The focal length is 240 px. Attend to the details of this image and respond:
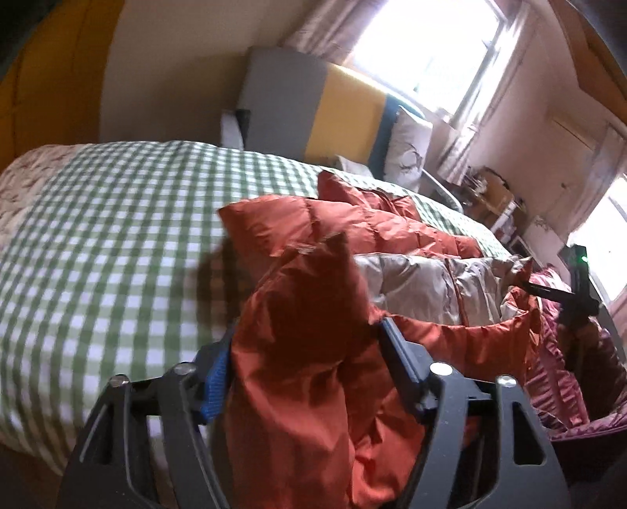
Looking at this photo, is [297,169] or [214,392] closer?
[214,392]

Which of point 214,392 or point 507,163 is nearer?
point 214,392

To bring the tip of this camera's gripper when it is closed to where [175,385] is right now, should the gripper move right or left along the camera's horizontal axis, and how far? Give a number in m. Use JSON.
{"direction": "left", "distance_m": 0.045}

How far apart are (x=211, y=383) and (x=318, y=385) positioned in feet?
0.183

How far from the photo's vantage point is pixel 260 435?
0.263ft

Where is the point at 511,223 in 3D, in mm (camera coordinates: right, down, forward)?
(2272, -429, 2069)

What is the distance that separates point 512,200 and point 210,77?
2.736 metres

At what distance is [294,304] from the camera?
0.105 metres

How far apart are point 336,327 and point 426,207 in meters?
0.677

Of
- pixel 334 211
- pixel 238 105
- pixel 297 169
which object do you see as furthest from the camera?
pixel 238 105

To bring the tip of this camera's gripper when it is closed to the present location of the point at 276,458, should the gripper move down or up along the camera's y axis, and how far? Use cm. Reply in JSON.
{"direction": "down", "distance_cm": 5.0}

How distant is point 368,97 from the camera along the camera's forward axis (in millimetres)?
1048

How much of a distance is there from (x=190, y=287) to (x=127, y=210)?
0.172 m

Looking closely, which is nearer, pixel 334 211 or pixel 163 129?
pixel 334 211

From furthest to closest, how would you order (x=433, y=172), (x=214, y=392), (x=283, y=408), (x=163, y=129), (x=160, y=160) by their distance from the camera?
(x=433, y=172)
(x=163, y=129)
(x=160, y=160)
(x=283, y=408)
(x=214, y=392)

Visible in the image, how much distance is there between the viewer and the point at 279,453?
0.254 ft

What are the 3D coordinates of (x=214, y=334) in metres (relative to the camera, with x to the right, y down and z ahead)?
(-0.088, 0.066, 0.197)

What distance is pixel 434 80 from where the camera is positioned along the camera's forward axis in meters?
1.296

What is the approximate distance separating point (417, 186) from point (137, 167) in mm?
1419

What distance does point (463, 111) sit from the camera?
149.7 centimetres

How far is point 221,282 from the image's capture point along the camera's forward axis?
0.242 m

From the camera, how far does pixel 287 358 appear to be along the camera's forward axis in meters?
0.103

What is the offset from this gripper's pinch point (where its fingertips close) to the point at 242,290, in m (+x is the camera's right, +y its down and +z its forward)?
(-0.074, -0.004, 0.114)

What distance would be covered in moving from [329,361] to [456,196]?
7.908 feet

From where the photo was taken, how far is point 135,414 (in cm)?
5.4

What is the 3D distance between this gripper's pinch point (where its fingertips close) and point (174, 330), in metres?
0.136

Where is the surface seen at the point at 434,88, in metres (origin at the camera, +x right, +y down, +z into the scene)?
(0.941, -1.340, 1.350)
